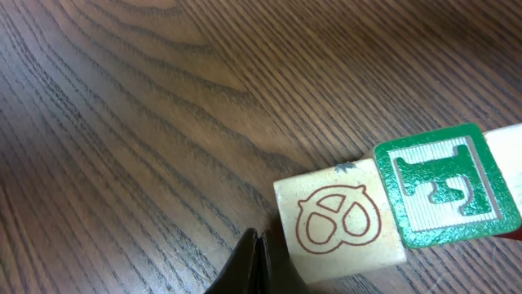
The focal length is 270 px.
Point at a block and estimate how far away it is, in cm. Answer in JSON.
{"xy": [341, 233], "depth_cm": 7.2}
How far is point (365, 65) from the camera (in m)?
0.115
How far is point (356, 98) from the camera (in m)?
0.112
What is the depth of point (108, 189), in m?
0.120
